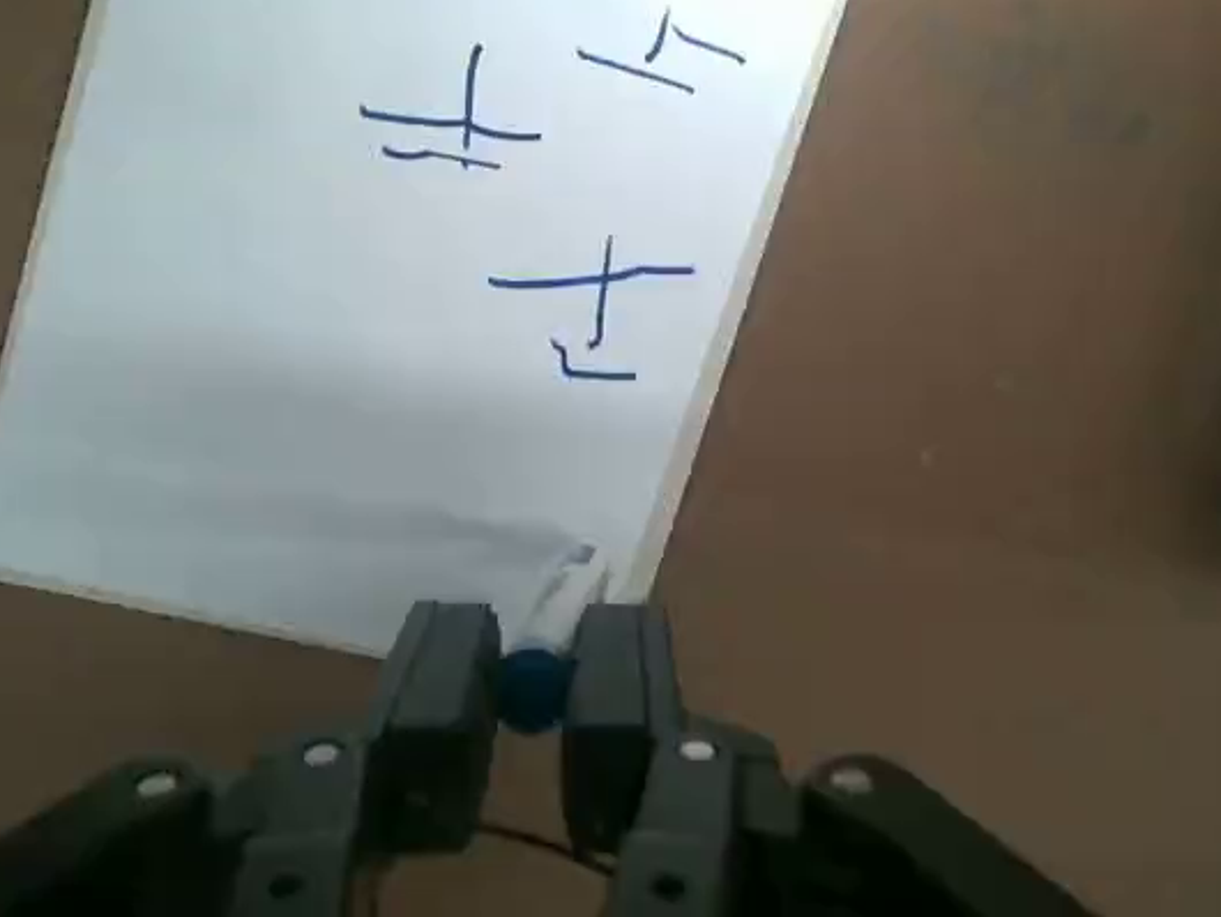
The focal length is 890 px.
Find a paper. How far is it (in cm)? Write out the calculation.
Position in the image: (443, 88)
Endpoints: (64, 115), (748, 288)
Span in the image = √((748 − 64)² + (288 − 115)²) = 706 px
Real span ≈ 22.1 cm
Distance = focal length × real span ÷ span in the image = 890 × 22.1 ÷ 706 = 27.9 cm
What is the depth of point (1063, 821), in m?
0.378
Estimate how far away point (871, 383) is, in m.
0.326
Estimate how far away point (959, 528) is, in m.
0.344
